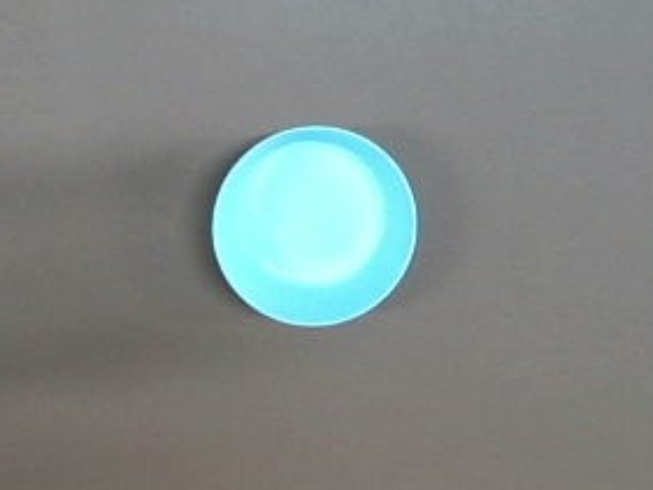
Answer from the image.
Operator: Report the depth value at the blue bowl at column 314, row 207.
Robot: About 56.1 cm.
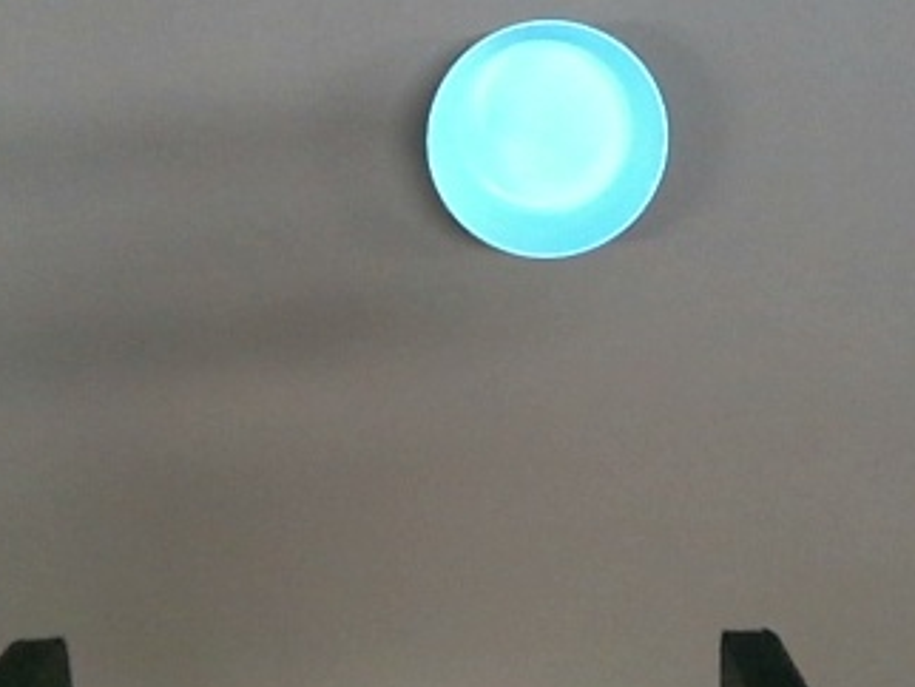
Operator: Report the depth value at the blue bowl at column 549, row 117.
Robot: About 58.1 cm.
